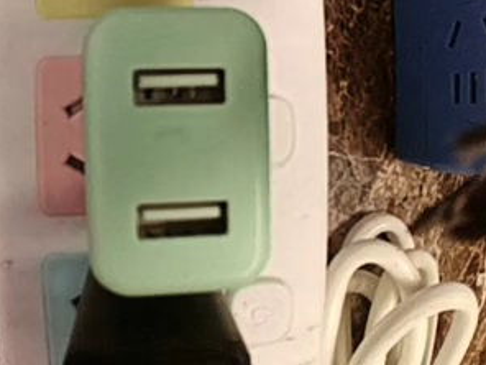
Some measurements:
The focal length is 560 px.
1. What distance separates the mint green plug @ (174, 81) from the camera, in meters? Return JSON.
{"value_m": 0.074}
2. Jaw opening for the mint green plug @ (174, 81), in meters? Return JSON.
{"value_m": 0.025}
3. What's the real length of the mint green plug @ (174, 81), longest dimension, in meters? Return JSON.
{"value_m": 0.038}
